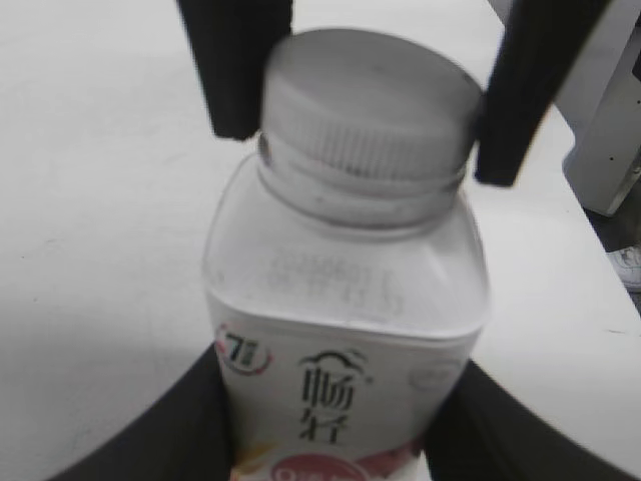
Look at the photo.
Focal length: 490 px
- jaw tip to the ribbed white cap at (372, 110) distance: 6.9 cm.
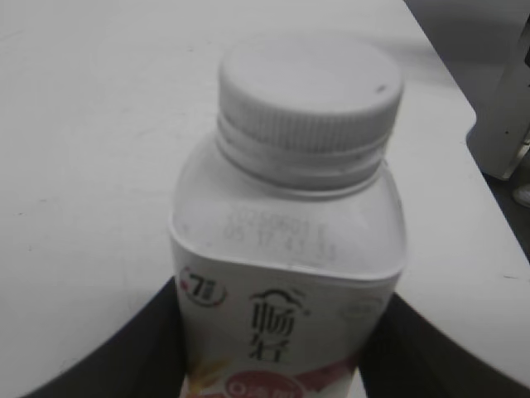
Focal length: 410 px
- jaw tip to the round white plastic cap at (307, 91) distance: 6.8 cm.
